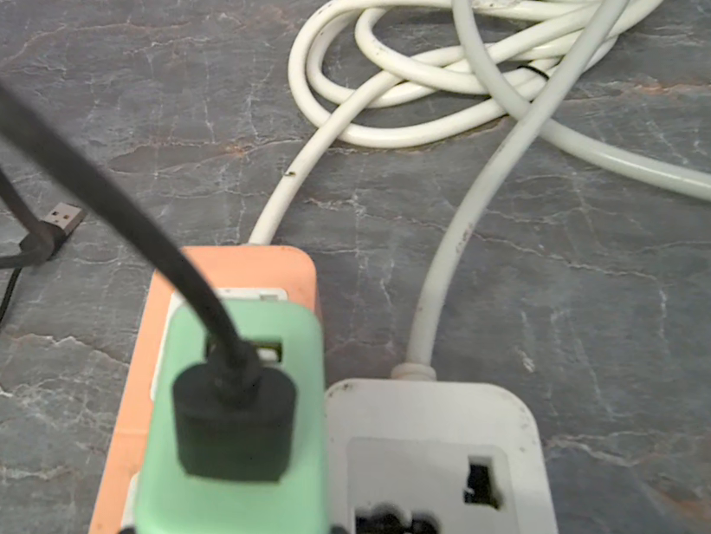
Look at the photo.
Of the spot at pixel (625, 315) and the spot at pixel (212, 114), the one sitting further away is the spot at pixel (212, 114).
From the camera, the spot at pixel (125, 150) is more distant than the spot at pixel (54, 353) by 5.9 cm.
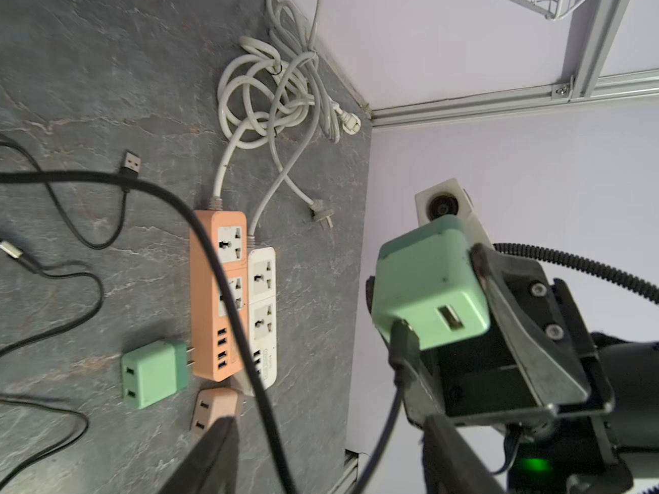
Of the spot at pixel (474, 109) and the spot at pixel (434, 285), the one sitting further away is the spot at pixel (474, 109).
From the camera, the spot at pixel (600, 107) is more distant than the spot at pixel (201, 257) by 30.6 cm.
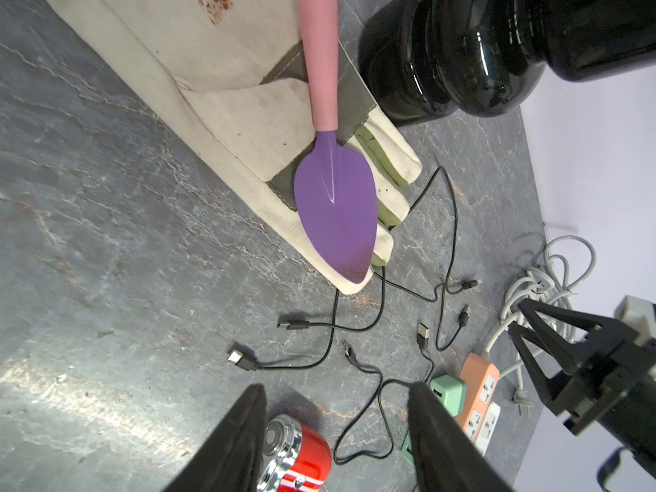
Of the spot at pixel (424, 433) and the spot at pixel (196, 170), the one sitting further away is the spot at pixel (196, 170).
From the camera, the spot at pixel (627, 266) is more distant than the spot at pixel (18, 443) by 36.9 cm.
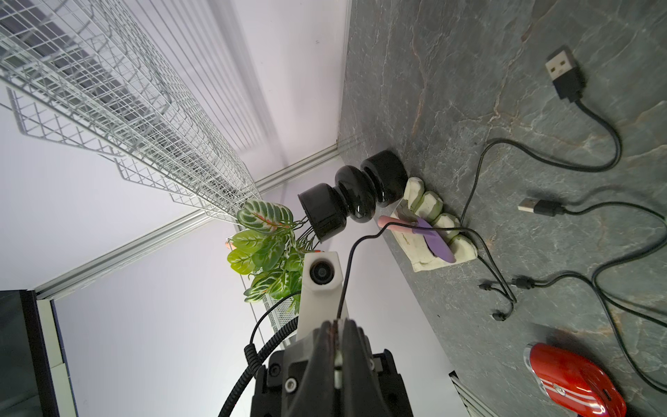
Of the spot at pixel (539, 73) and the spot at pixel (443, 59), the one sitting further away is the spot at pixel (443, 59).
